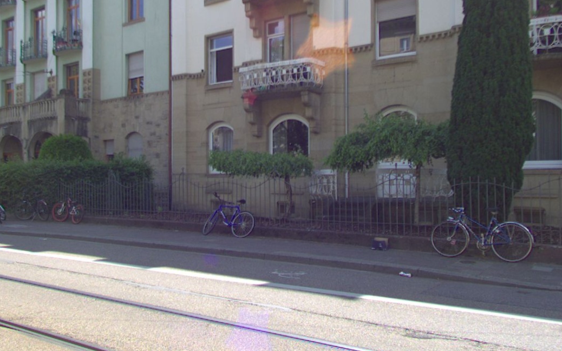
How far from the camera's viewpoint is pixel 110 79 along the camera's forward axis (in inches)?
1002

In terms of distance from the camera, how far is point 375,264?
9.62 m

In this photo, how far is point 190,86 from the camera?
74.2 feet

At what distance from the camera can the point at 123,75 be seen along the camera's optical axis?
82.1 feet

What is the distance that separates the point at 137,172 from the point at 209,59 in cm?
558

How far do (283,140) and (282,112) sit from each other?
4.70ft

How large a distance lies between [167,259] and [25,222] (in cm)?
1028

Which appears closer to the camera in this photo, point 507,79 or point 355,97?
point 507,79

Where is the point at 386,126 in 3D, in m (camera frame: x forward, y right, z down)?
(12.65, 2.38, -1.09)

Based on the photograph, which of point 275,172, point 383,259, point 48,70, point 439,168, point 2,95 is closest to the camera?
point 383,259

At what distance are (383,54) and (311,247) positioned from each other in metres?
11.7

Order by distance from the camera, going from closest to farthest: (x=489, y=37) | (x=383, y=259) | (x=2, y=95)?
(x=383, y=259), (x=489, y=37), (x=2, y=95)

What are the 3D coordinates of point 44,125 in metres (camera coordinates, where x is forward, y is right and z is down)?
(24.96, -11.41, -2.34)

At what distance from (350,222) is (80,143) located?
11584 mm

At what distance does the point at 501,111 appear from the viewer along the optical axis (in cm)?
1089

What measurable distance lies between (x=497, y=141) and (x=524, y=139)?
0.49m

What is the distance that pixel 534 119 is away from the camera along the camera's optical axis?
11.0 m

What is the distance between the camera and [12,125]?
2650cm

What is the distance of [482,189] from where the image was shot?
36.4 feet

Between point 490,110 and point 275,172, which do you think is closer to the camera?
point 490,110

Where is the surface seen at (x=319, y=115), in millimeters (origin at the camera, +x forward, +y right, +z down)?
(18885, 1272, -2026)

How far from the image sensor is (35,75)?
1133 inches

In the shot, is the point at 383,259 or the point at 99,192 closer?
the point at 383,259
